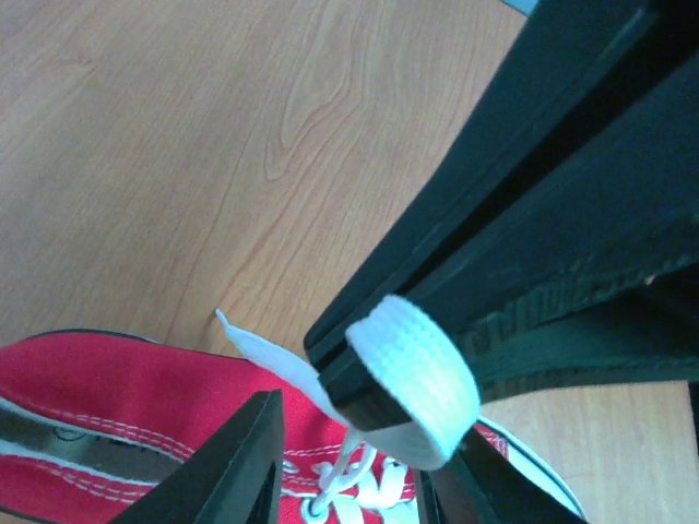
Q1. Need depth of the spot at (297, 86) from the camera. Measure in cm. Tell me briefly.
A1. The spot at (297, 86) is at a depth of 28.3cm.

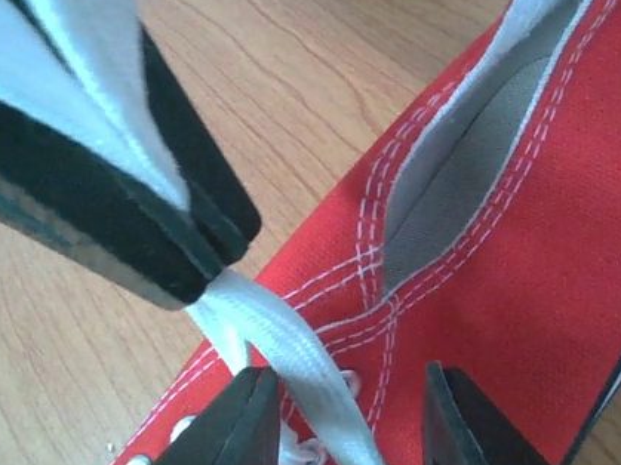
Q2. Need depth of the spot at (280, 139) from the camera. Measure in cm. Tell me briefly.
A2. The spot at (280, 139) is at a depth of 19.8cm.

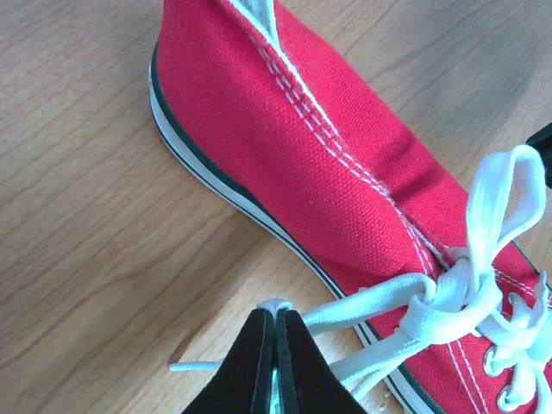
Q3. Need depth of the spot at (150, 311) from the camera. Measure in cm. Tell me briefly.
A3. The spot at (150, 311) is at a depth of 11.8cm.

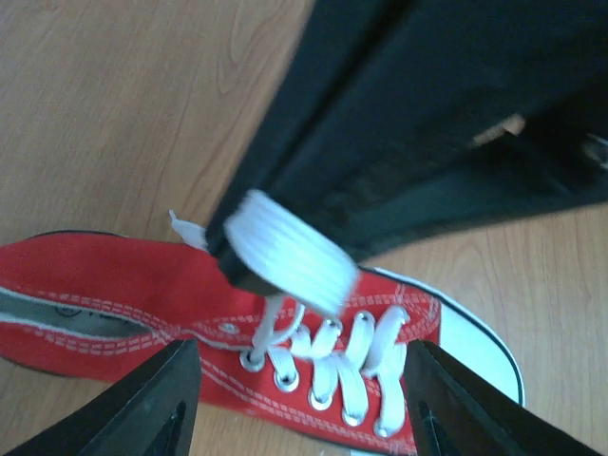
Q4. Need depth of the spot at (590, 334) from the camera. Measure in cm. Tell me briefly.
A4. The spot at (590, 334) is at a depth of 23.5cm.

